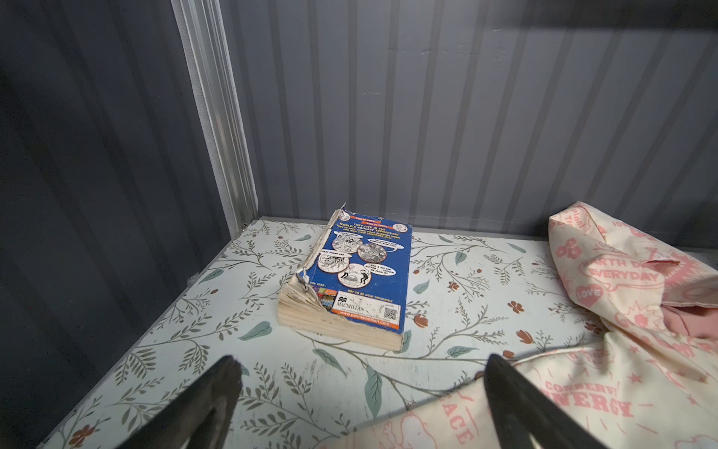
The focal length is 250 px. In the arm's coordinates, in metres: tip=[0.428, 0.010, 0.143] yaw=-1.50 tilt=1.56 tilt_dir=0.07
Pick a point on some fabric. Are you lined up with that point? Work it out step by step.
Fabric: at (634, 384)
Spot straight below the gripper: below the picture
Error right in the picture ≈ 0.229 m
Error up in the picture ≈ 0.065 m
Picture right, in the arm's axes = (cos(yaw), sin(yaw)) = (cos(-1.50), sin(-1.50)) = (0.071, -0.997)
Picture up, in the arm's axes = (-sin(yaw), cos(yaw)) = (0.997, 0.071)
Move = error right × picture right + error up × picture up = 0.229 × (0.071, -0.997) + 0.065 × (0.997, 0.071) = (0.081, -0.224) m
Target = tip + move = (0.428, 0.010) + (0.081, -0.224) = (0.509, -0.214) m
Distance to move = √(0.081² + (-0.224)²) = 0.238 m
Lined up (within 0.02 m)? 0.238 ≥ 0.02, so no
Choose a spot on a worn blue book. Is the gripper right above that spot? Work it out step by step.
Worn blue book: at (352, 275)
Spot straight below the gripper: below the picture
Error right in the picture ≈ -0.007 m
Error up in the picture ≈ 0.172 m
Picture right, in the arm's axes = (cos(yaw), sin(yaw)) = (cos(-1.50), sin(-1.50)) = (0.071, -0.997)
Picture up, in the arm's axes = (-sin(yaw), cos(yaw)) = (0.997, 0.071)
Move = error right × picture right + error up × picture up = -0.007 × (0.071, -0.997) + 0.172 × (0.997, 0.071) = (0.171, 0.019) m
Target = tip + move = (0.428, 0.010) + (0.171, 0.019) = (0.599, 0.029) m
Distance to move = √(0.171² + 0.019²) = 0.172 m
Lined up (within 0.02 m)? 0.172 ≥ 0.02, so no
